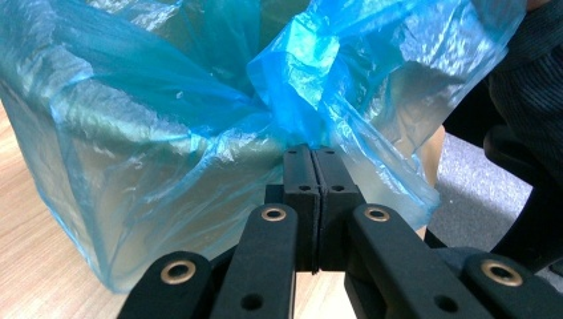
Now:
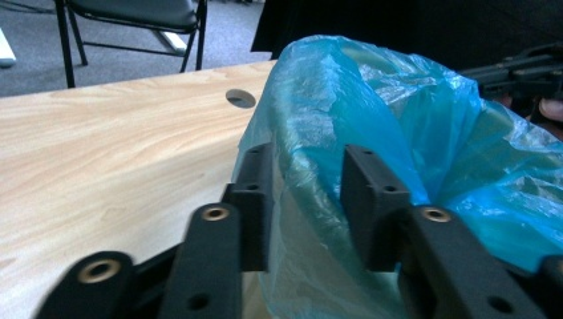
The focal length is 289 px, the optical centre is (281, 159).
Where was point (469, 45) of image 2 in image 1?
out of view
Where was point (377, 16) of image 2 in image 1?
out of view
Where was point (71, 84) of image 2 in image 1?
out of view
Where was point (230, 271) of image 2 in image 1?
on the gripper
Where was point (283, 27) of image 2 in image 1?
out of view
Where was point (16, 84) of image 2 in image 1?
out of view
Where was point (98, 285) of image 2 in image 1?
on the gripper
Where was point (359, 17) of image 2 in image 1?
out of view
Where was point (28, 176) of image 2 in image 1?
out of view
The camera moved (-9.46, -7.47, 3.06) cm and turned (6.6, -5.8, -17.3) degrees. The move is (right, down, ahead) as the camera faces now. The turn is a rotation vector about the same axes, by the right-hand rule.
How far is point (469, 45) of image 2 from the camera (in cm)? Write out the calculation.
In image 1: out of view, so can't triangulate
Estimated depth ≈ 107.8 cm
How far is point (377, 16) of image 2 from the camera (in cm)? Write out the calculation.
In image 1: out of view, so can't triangulate
Estimated depth ≈ 128.9 cm
